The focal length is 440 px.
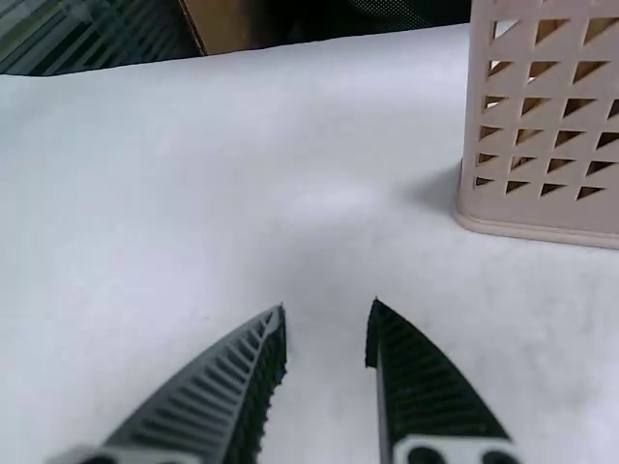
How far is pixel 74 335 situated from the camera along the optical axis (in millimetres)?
219

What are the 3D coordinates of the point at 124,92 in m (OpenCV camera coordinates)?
(-0.148, -0.113, 0.372)

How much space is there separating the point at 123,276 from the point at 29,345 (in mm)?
54

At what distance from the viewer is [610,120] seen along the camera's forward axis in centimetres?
14.9

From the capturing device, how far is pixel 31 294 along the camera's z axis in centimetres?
24.2

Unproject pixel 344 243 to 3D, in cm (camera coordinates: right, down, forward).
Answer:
(2.3, 0.8, 22.4)

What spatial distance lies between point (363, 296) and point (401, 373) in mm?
103

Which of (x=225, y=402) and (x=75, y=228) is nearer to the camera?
(x=225, y=402)

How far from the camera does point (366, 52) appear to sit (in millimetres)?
340

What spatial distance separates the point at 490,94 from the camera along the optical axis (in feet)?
0.531

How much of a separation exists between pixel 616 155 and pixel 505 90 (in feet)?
0.152

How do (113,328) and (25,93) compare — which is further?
(25,93)

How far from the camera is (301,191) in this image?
0.254m

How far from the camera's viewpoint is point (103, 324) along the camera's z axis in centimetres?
22.0

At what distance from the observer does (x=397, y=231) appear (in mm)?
222

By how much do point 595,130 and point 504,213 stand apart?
0.056 meters

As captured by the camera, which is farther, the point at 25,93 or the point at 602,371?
the point at 25,93
